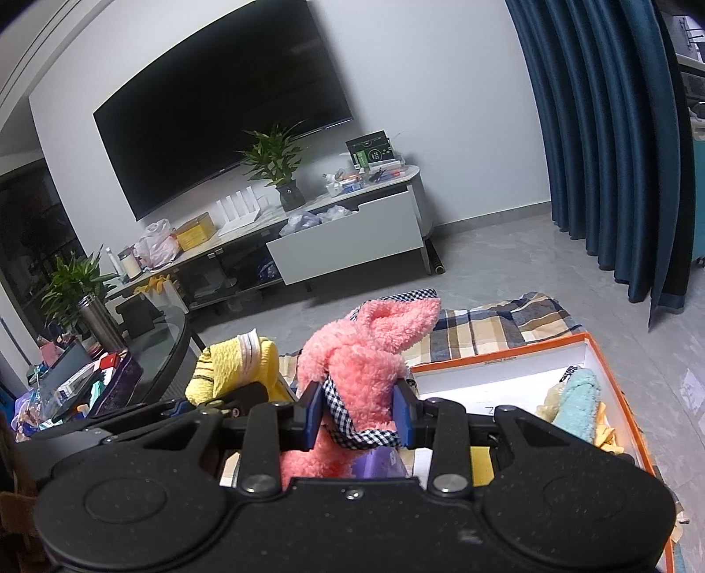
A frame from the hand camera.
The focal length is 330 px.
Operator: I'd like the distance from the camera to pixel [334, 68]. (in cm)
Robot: 118 cm
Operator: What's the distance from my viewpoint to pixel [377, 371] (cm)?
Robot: 12 cm
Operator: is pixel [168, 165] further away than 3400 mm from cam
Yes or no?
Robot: no
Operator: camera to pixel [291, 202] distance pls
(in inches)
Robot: 54 in
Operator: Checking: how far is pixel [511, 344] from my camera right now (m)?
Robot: 0.41 m
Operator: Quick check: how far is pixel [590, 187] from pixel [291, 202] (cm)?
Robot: 124 cm
